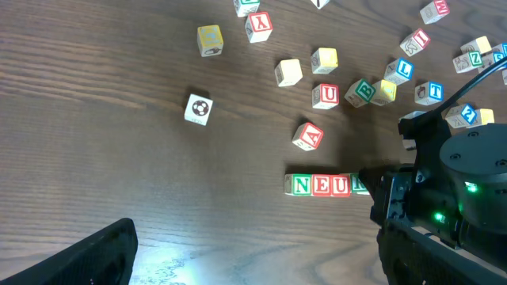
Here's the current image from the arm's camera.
### In a top-to-bottom list of what's in the photo, would the red-faced cube at column 325, row 93 be placed after the yellow-faced cube at column 210, row 39?
Yes.

### A graduated filter darkens the photo progressively toward its top edge. Which of the red-faced cube at column 325, row 93 or the yellow-faced cube at column 210, row 39 gets darkened more?
The yellow-faced cube.

### If a person described the yellow-faced cube at column 210, row 39 as being to the left of the red-faced cube at column 325, row 93 here, did they get it right?
Yes.

### In the horizontal range covered by the red-faced cube at column 325, row 93 and the yellow-faced cube at column 210, row 39, is the red-faced cube at column 325, row 93 at the right or left end?
Right.

